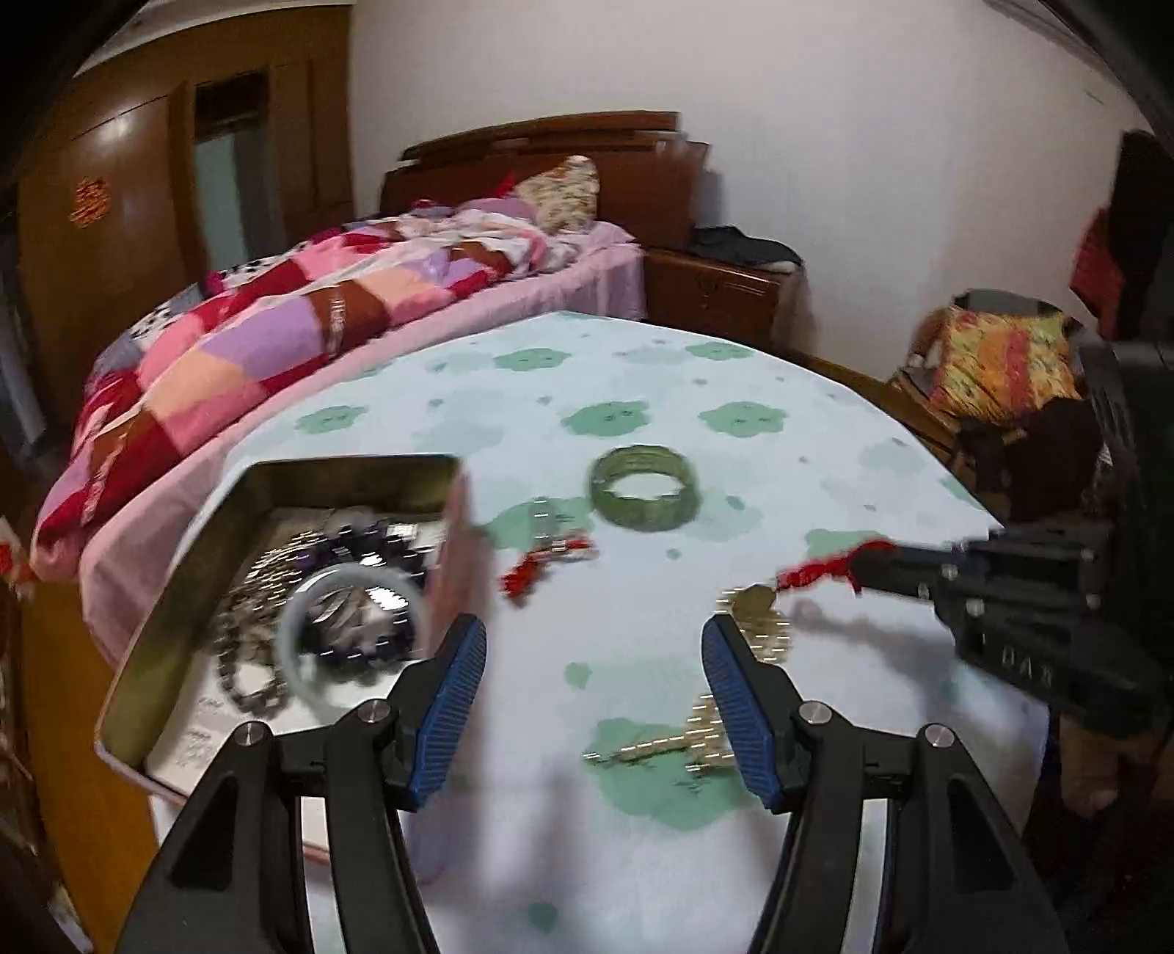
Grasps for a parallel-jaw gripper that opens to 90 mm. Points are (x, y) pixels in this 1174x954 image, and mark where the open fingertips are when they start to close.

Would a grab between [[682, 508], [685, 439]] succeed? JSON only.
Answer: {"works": false, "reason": "finger_hits_object"}

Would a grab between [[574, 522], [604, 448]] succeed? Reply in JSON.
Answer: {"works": false, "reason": "slips"}

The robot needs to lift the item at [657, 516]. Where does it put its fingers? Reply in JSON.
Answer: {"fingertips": [[571, 485], [712, 493]]}

